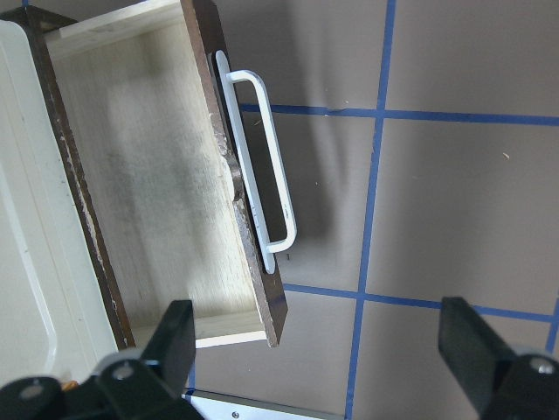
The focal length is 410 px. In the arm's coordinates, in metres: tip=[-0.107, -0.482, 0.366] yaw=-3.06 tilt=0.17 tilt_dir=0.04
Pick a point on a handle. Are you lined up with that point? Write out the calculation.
Handle: pixel (230, 78)
Going straight down, the gripper lands at: (353, 181)
Offset right in the picture ≈ -0.100 m
Offset up in the picture ≈ 0.111 m
Picture right, in the arm's axes = (cos(yaw), sin(yaw)) = (cos(-3.06), sin(-3.06)) = (-0.997, -0.082)
Picture up, in the arm's axes = (-sin(yaw), cos(yaw)) = (0.082, -0.997)
Move = offset right × picture right + offset up × picture up = -0.100 × (-0.997, -0.082) + 0.111 × (0.082, -0.997) = (0.109, -0.102) m
New position = tip + move = (-0.107, -0.482) + (0.109, -0.102) = (0.002, -0.584) m
Distance to move = √(0.109² + (-0.102)²) = 0.149 m
Lined up (within 0.02 m)? 0.149 ≥ 0.02, so no
